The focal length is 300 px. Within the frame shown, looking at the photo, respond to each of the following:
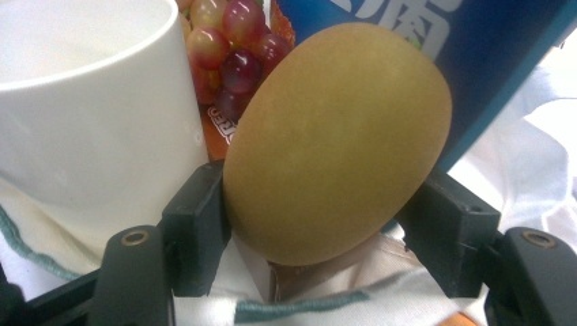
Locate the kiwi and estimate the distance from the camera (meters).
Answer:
[338, 143], 0.063 meters

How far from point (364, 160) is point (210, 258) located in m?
0.044

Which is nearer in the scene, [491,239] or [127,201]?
[491,239]

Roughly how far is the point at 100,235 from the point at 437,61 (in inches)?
5.32

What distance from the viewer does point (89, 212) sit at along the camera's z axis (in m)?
0.099

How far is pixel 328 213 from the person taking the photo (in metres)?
0.068

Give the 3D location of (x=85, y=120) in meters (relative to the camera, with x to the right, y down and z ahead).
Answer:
(-0.051, -0.011, 0.074)

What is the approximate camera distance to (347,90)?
0.060 meters

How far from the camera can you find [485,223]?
0.068 metres

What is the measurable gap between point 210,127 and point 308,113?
0.097 meters

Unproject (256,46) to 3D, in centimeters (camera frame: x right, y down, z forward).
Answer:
(-1.4, -5.5, 13.9)

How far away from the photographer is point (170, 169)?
0.104 meters

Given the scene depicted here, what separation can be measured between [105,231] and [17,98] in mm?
60

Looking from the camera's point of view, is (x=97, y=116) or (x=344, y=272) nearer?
(x=97, y=116)

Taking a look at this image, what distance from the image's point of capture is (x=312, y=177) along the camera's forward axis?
2.57 inches

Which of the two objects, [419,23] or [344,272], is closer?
[419,23]

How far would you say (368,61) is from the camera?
0.060m

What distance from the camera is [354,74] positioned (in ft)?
0.197
